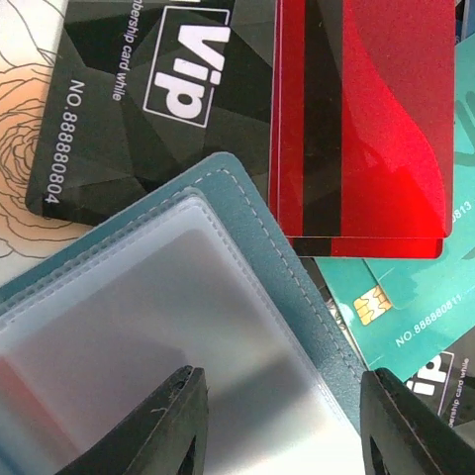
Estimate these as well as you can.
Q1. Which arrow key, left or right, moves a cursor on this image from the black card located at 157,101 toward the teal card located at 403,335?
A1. right

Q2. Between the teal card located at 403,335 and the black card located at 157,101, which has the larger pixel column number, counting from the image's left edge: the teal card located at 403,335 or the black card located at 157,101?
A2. the teal card

